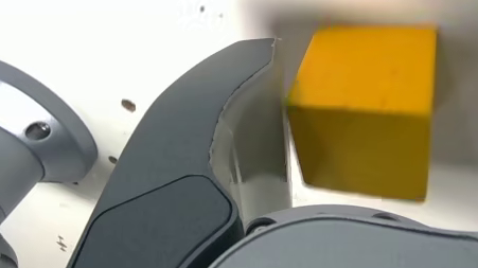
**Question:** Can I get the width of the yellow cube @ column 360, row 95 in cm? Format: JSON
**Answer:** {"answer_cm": 3.8}

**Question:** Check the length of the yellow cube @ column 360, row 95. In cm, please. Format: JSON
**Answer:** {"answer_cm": 5.3}

